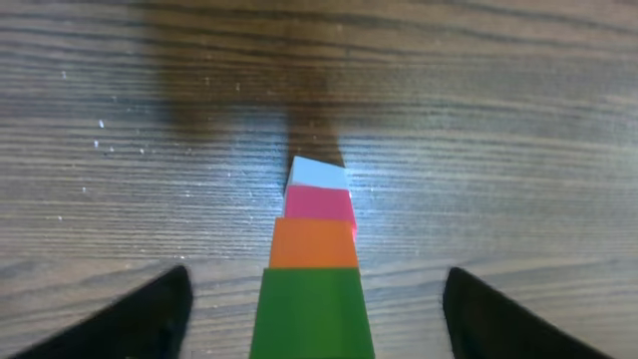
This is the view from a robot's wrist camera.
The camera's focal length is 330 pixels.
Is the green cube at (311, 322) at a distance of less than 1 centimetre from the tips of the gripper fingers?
No
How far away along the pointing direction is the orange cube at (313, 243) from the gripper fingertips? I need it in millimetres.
6
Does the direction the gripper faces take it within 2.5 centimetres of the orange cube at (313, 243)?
Yes
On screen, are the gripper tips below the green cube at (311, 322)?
No
